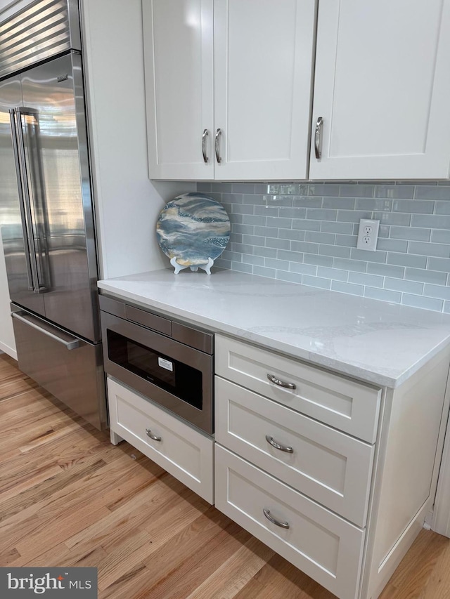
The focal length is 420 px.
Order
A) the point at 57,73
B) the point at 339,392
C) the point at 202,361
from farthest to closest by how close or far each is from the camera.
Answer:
1. the point at 57,73
2. the point at 202,361
3. the point at 339,392

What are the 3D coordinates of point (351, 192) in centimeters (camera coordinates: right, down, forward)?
(51, -43, 167)

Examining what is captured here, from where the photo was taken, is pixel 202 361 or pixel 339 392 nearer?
pixel 339 392

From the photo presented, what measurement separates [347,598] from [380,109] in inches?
57.5

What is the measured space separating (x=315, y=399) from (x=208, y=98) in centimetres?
126

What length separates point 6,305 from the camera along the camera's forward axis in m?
2.92

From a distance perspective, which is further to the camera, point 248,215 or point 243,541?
point 248,215

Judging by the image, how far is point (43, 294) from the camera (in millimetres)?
2346

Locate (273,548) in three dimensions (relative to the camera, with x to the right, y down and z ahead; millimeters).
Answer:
(169, 858, 1444)

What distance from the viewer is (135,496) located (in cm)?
186

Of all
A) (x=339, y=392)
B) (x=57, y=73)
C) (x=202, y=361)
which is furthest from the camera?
(x=57, y=73)

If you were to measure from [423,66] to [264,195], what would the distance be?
92cm

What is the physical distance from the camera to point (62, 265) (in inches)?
82.6

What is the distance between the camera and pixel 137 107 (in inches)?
76.2

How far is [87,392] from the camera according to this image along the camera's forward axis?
7.11 ft

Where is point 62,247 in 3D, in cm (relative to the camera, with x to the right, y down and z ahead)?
(-80, -26, 207)

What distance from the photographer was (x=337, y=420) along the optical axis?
3.78 ft

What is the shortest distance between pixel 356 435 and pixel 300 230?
40.0 inches

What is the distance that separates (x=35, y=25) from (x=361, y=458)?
87.3 inches

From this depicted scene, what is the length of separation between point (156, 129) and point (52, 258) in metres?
0.84

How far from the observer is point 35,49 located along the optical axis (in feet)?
6.30

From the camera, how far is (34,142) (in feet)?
6.73

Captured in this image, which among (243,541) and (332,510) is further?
(243,541)
